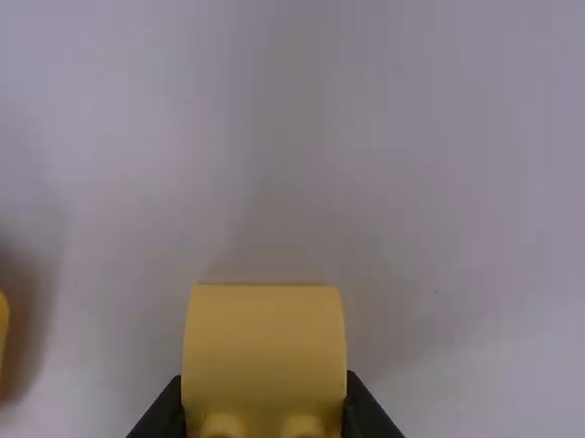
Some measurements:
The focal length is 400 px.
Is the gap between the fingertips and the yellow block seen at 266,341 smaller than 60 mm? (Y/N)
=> Y
